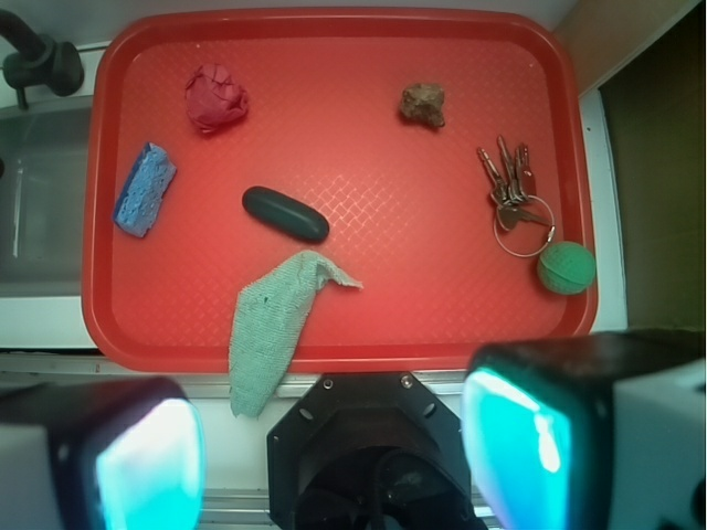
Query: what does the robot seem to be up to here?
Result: picking up or sorting small objects
Query: In terms of depth, which comes first from the camera: the spot at pixel x=556, y=155 or the spot at pixel x=318, y=417?
Result: the spot at pixel x=318, y=417
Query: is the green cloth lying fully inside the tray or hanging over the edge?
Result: hanging over the edge
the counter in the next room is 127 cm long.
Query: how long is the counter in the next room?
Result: the counter in the next room is 127 cm long.
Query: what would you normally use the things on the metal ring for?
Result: they're keys, so they're for opening locks.
Query: what is distance of the blue sponge at x=145, y=188 to the camera
Measure in centimeters. Roughly is fine.
Result: approximately 27 centimetres
